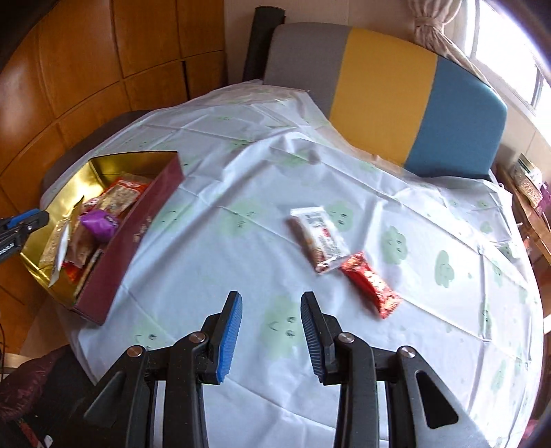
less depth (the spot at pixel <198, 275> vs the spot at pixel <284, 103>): the spot at pixel <198, 275>
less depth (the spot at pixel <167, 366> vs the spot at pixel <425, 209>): the spot at pixel <167, 366>
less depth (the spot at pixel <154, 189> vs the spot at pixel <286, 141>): the spot at pixel <154, 189>
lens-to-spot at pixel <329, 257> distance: 236 mm
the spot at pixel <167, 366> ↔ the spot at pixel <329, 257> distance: 205 mm
